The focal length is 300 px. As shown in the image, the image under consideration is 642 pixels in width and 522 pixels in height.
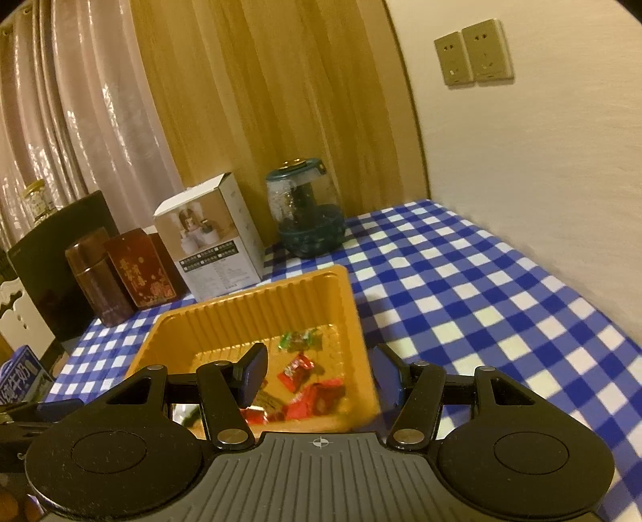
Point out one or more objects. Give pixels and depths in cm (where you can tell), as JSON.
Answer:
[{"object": "blue carton", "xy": [20, 378]}, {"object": "green candy", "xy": [299, 339], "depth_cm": 34.8}, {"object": "red candy", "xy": [297, 370], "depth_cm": 30.2}]

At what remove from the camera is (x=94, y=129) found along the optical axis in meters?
1.092

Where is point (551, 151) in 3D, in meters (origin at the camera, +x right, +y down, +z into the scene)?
(0.274, -0.149, 0.254)

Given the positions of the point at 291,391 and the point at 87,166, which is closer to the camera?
the point at 291,391

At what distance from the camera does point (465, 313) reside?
0.321 metres

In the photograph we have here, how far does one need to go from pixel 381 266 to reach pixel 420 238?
10.3 cm

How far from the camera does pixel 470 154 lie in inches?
17.10

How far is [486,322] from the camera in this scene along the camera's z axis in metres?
0.299

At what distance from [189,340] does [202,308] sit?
58 millimetres

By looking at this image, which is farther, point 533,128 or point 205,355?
point 205,355

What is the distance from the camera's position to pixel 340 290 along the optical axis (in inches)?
12.57

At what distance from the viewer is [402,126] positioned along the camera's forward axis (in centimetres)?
56.5

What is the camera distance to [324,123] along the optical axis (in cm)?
54.2

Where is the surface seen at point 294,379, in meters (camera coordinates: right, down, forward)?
(-0.027, 0.105, 0.298)

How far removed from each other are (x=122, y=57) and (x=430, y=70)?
1.497 metres

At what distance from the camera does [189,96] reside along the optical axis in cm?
46.9

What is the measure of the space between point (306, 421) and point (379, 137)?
0.560 m

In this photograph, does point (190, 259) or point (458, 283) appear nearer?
point (458, 283)
